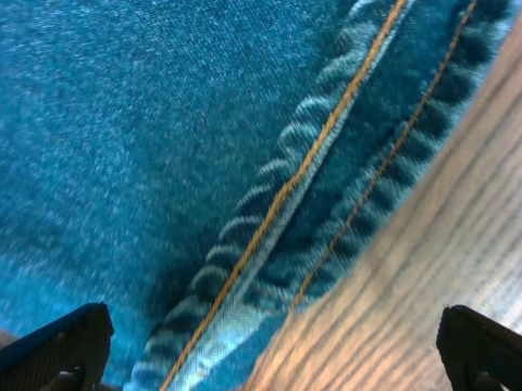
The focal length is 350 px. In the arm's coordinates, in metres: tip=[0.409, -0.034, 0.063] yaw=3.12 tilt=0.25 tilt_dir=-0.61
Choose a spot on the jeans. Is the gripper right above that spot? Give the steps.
Jeans: pixel (184, 144)
Spot straight below the gripper: (289, 276)
Error right in the picture: about -0.035 m
Error up in the picture: about 0.043 m
Picture right, in the arm's axes = (cos(yaw), sin(yaw)) = (cos(3.12), sin(3.12)) = (-1.000, 0.022)
Picture up, in the arm's axes = (-sin(yaw), cos(yaw)) = (-0.022, -1.000)
Move = error right * picture right + error up * picture up = -0.035 * (-1.000, 0.022) + 0.043 * (-0.022, -1.000) = (0.034, -0.044) m
Target = tip + move = (0.409, -0.034) + (0.034, -0.044) = (0.443, -0.078) m
Distance to move = sqrt(0.034^2 + (-0.044)^2) = 0.056 m
Lined up (within 0.02 m)? 0.056 >= 0.02, so no
